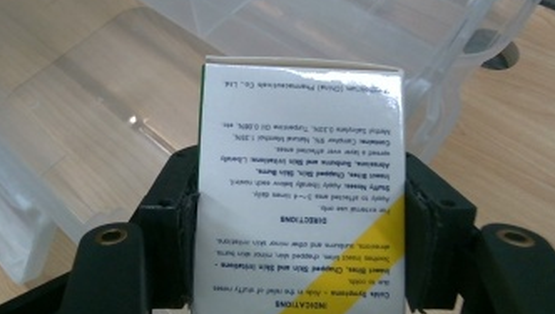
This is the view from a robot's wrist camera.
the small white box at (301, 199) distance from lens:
3 in.
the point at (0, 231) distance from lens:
7 in.
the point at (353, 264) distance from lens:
3 in.
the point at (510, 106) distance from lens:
12 in.
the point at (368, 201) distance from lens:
3 in.
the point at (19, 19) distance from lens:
14 in.
